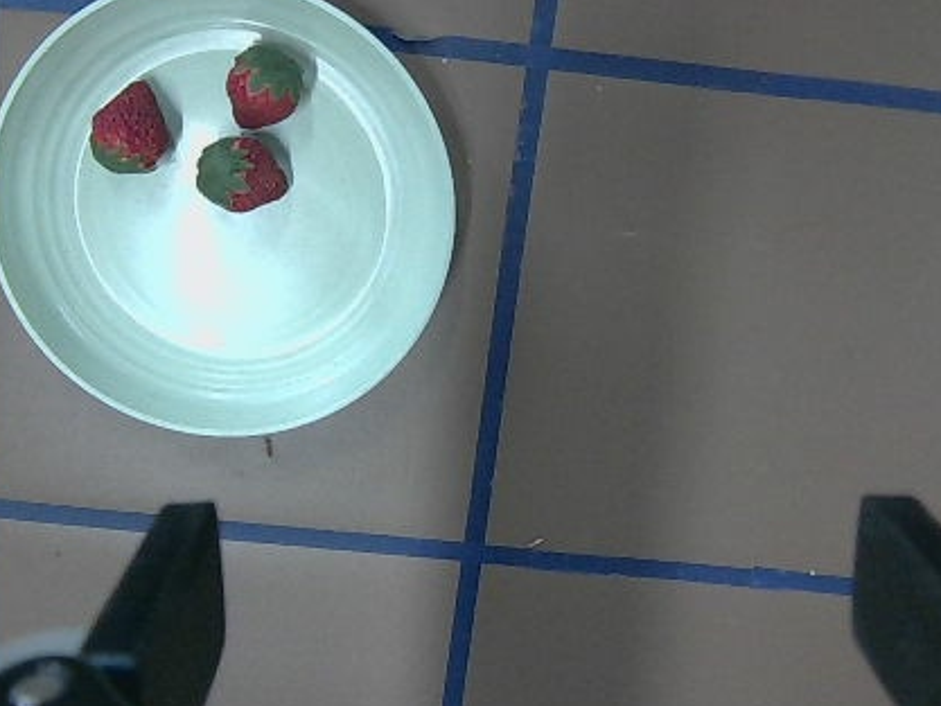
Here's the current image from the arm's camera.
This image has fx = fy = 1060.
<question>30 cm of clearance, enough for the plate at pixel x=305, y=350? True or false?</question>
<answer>true</answer>
